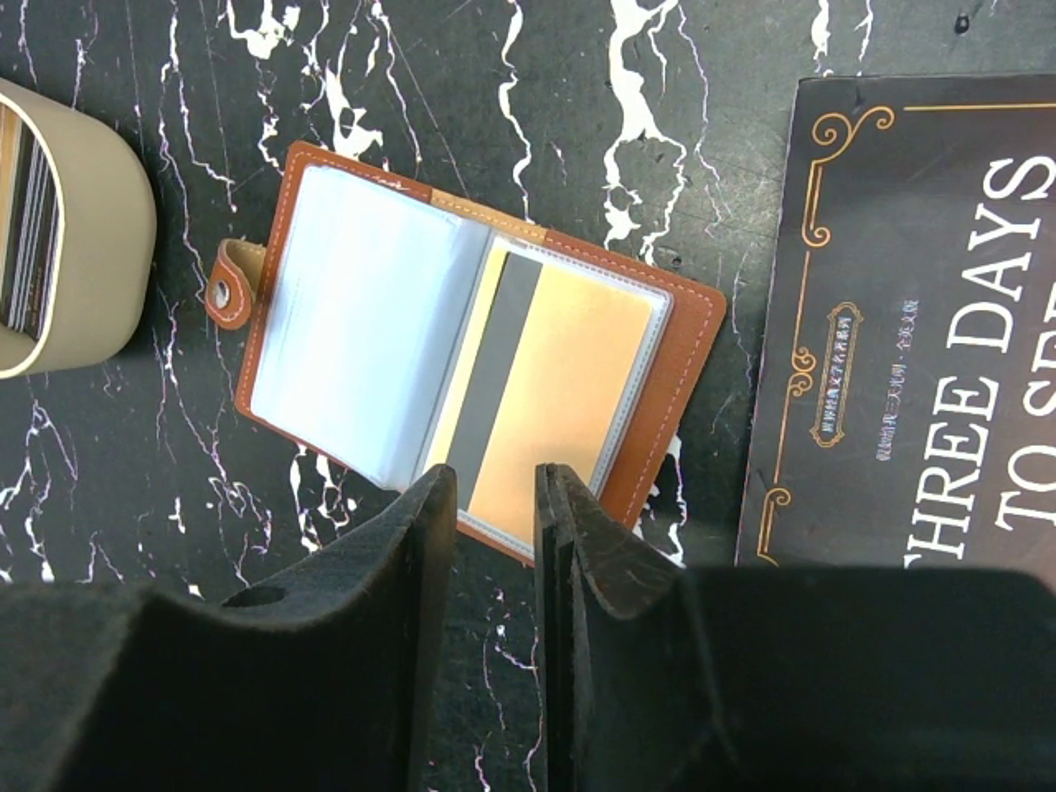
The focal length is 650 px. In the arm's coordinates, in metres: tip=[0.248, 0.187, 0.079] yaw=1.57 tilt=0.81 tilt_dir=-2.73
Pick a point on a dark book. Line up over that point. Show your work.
Dark book: at (903, 433)
Spot straight below the gripper: (566, 431)
Offset right in the image ≈ 0.092 m
Offset up in the image ≈ 0.006 m
Image right, in the arm's axes = (cos(yaw), sin(yaw)) = (cos(1.57), sin(1.57)) = (0.001, 1.000)
Image up, in the arm's axes = (-sin(yaw), cos(yaw)) = (-1.000, 0.001)
Move = offset right × image right + offset up × image up = 0.092 × (0.001, 1.000) + 0.006 × (-1.000, 0.001) = (-0.006, 0.092) m
Goal = tip + move = (0.248, 0.187) + (-0.006, 0.092) = (0.242, 0.279) m
Length of the move = √((-0.006)² + 0.092²) = 0.092 m
Lined up before moving (within 0.02 m)? 0.092 ≥ 0.02, so no
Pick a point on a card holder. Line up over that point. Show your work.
Card holder: at (431, 329)
Spot straight below the gripper: (566, 431)
Offset right in the image ≈ -0.044 m
Offset up in the image ≈ 0.031 m
Image right, in the arm's axes = (cos(yaw), sin(yaw)) = (cos(1.57), sin(1.57)) = (0.001, 1.000)
Image up, in the arm's axes = (-sin(yaw), cos(yaw)) = (-1.000, 0.001)
Move = offset right × image right + offset up × image up = -0.044 × (0.001, 1.000) + 0.031 × (-1.000, 0.001) = (-0.031, -0.044) m
Goal = tip + move = (0.248, 0.187) + (-0.031, -0.044) = (0.217, 0.143) m
Length of the move = √((-0.031)² + (-0.044)²) = 0.054 m
Lined up before moving (within 0.02 m)? 0.054 ≥ 0.02, so no
